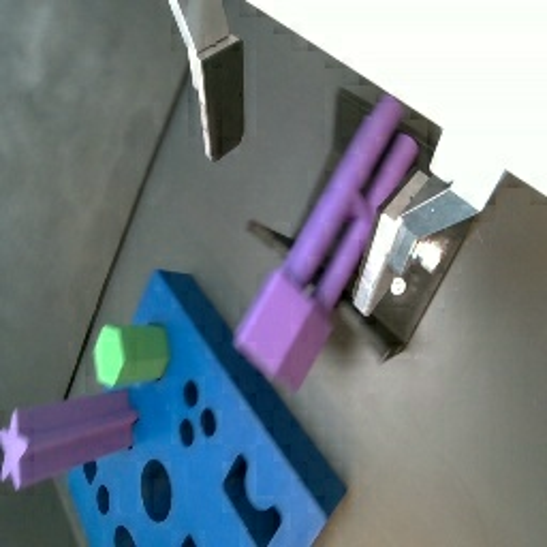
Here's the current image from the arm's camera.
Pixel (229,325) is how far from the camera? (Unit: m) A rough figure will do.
0.34 meters
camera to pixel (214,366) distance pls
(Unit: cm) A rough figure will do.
29 centimeters
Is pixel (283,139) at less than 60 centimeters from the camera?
yep
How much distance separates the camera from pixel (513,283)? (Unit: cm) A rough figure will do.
23 centimeters
